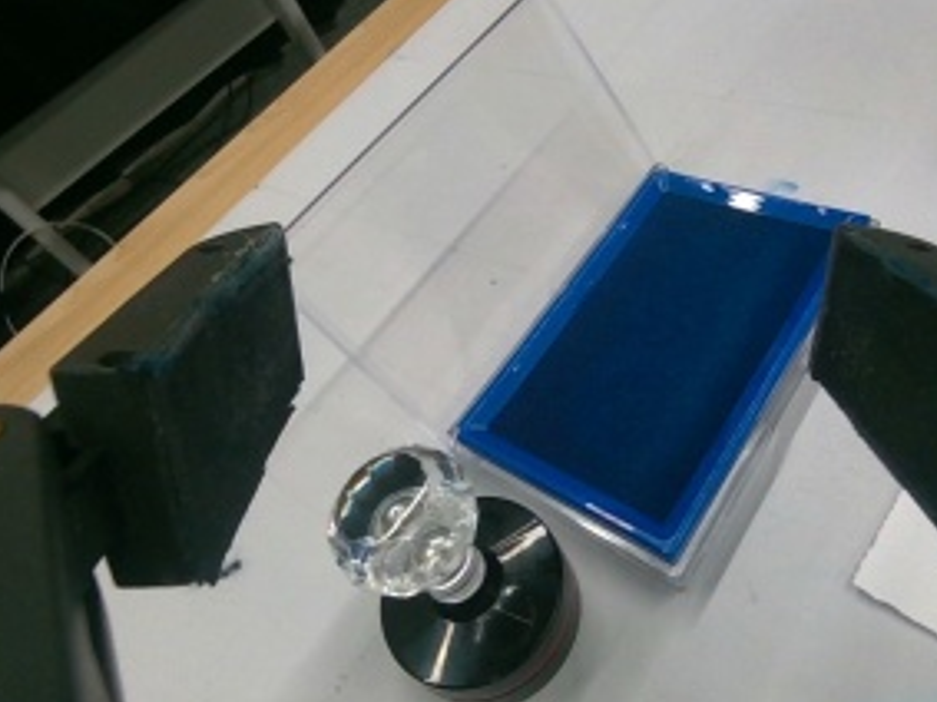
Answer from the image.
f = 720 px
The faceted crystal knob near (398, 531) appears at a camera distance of 155 mm.
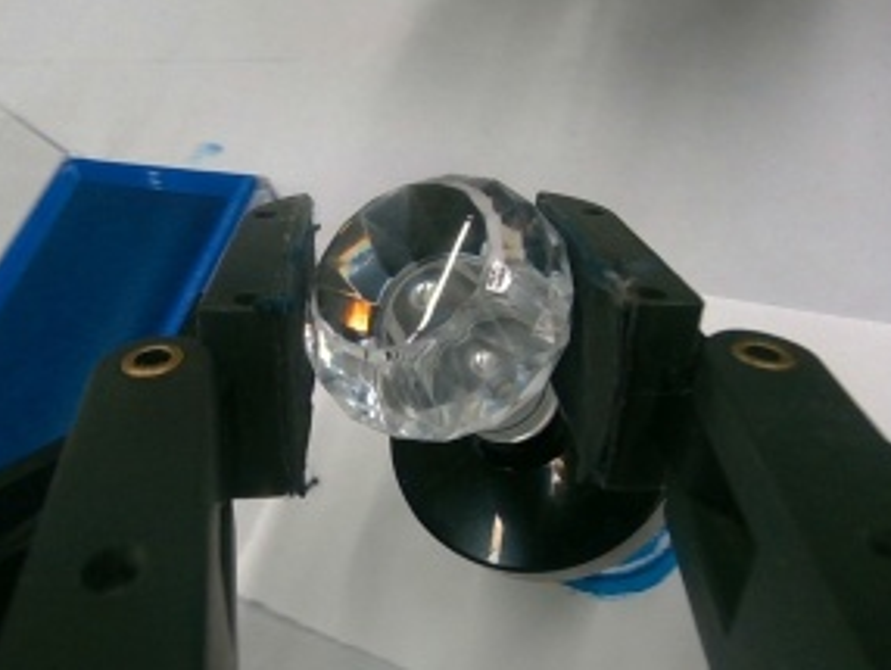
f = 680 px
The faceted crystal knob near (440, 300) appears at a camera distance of 69 mm.
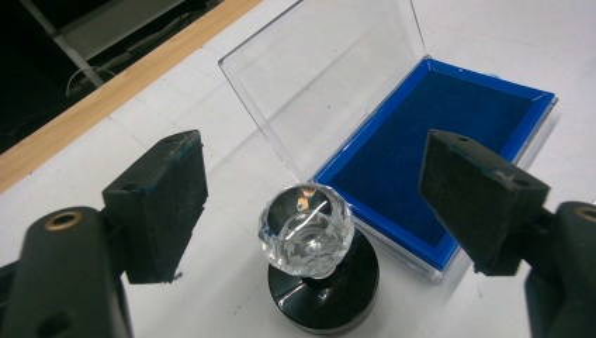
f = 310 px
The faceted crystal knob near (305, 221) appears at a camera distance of 105 mm.
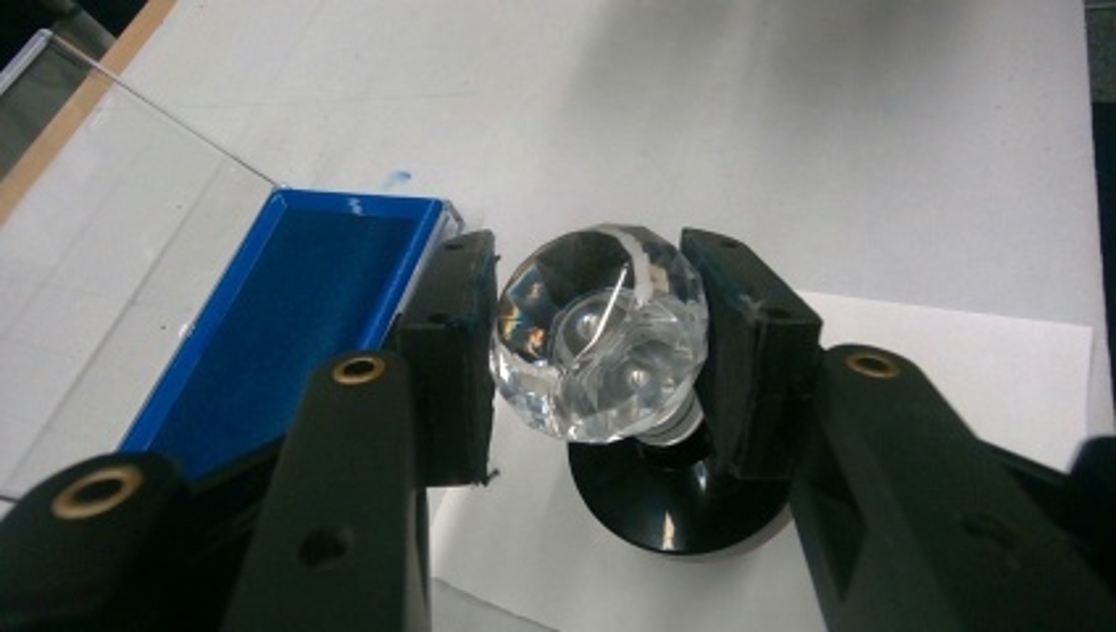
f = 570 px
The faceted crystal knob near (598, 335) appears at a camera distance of 71 mm.
